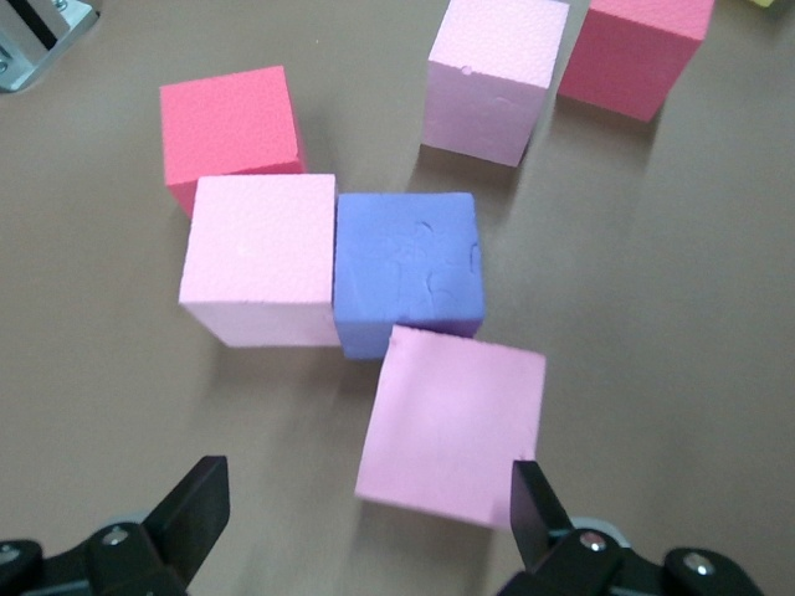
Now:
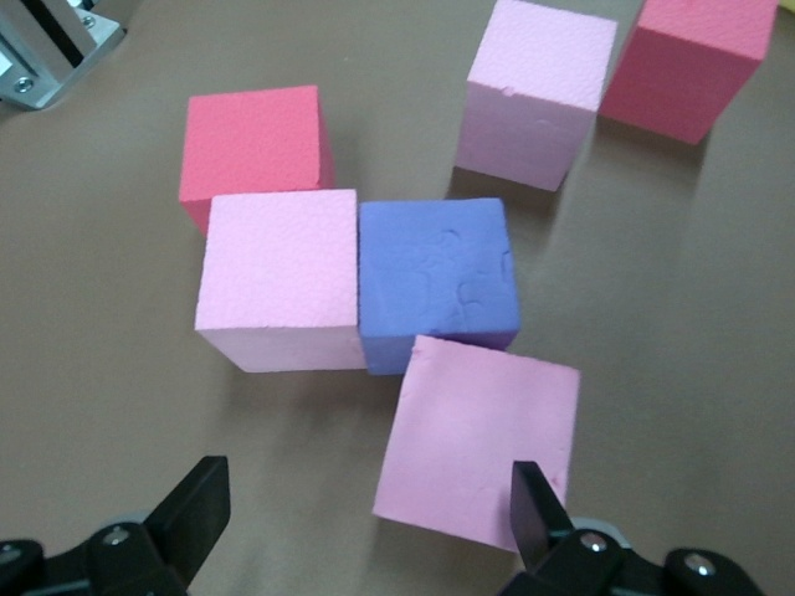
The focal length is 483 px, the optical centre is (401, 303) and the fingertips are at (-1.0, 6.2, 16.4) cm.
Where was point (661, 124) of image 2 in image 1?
[615, 103]
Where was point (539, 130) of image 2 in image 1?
[498, 108]
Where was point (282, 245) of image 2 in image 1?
[263, 224]
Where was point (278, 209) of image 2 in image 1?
[261, 191]
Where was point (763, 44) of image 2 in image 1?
[703, 24]
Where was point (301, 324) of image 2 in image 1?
[279, 300]
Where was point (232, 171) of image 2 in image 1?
[213, 153]
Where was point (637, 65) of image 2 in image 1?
[590, 46]
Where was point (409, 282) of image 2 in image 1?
[382, 271]
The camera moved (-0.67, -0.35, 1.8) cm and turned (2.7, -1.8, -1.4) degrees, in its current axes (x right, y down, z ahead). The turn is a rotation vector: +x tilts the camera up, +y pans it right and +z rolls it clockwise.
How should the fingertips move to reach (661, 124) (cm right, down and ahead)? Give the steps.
Same point in image 1: (615, 103)
Lens distortion: small
With the camera's turn undone = (615, 103) rotated by (-2.7, 1.8, 1.4) degrees = (634, 132)
Parallax in x = 634 - 661 = -27 px
Pixels from centre = 634 - 401 = 233 px
Depth = (focal length * move right - pixels from centre * move ahead) / parallax = (483 * (-0.67) - 233 * 1.8) / (-27) = (-323.61 - 419.4) / (-27) = -743.01 / (-27) = 27.5 cm
Right of the camera ≈ 15.0 cm
Down from the camera ≈ -10.3 cm
From the fingertips = (right, down, depth) - fingertips = (15.0, -10.3, 27.5) - (-1.0, 6.2, 16.4) = (16.0, -16.5, 11.1) cm
Between the fingers? no
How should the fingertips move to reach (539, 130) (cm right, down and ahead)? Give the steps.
Same point in image 1: (498, 108)
Lens distortion: small
With the camera's turn undone = (498, 108) rotated by (-2.7, 1.8, 1.4) degrees = (516, 135)
Parallax in x = 516 - 539 = -23 px
Pixels from centre = 516 - 401 = 115 px
Depth = (focal length * move right - pixels from centre * move ahead) / parallax = (483 * (-0.67) - 115 * 1.8) / (-23) = (-323.61 - 207) / (-23) = -530.61 / (-23) = 23.1 cm
Right of the camera = (x - centre x) * depth / focal length = (539 - 401) * 23.1 / 483 = 6.6 cm
Down from the camera = (y - centre y) * depth / focal length = (130 - 303) * 23.1 / 483 = -8.3 cm
From the fingertips = (right, down, depth) - fingertips = (6.6, -8.3, 23.1) - (-1.0, 6.2, 16.4) = (7.6, -14.5, 6.7) cm
Between the fingers? no
